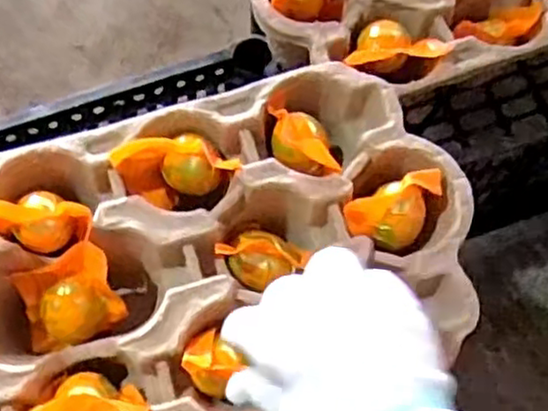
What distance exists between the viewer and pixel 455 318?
16.97 inches

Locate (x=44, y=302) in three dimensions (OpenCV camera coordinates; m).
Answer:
(-0.153, 0.065, 0.459)

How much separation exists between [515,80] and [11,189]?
1.430 ft

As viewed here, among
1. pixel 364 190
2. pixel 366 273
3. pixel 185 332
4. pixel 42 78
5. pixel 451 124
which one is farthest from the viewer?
pixel 42 78

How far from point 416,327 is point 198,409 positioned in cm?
15.1

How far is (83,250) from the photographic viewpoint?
45.0 cm

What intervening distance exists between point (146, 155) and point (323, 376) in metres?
0.213

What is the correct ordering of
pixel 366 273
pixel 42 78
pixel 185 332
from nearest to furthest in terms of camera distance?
pixel 366 273
pixel 185 332
pixel 42 78

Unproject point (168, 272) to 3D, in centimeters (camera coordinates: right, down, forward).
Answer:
(-6.9, 4.4, 45.7)

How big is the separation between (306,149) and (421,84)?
4.23 inches

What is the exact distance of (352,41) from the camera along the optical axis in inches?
20.53

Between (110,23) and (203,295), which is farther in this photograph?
(110,23)

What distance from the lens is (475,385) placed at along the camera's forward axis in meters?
0.756

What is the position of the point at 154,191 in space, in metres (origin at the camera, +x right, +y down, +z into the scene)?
(-0.083, -0.010, 0.483)

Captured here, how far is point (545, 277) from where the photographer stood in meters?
0.799

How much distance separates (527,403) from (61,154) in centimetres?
55.9

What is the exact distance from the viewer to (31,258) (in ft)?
1.437

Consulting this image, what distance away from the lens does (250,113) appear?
466 mm

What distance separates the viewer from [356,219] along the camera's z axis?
457mm

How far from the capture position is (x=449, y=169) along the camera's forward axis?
46.1cm

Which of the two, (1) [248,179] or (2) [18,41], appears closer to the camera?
(1) [248,179]

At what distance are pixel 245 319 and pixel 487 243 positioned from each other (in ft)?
1.662

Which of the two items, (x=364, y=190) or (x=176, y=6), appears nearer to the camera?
(x=364, y=190)
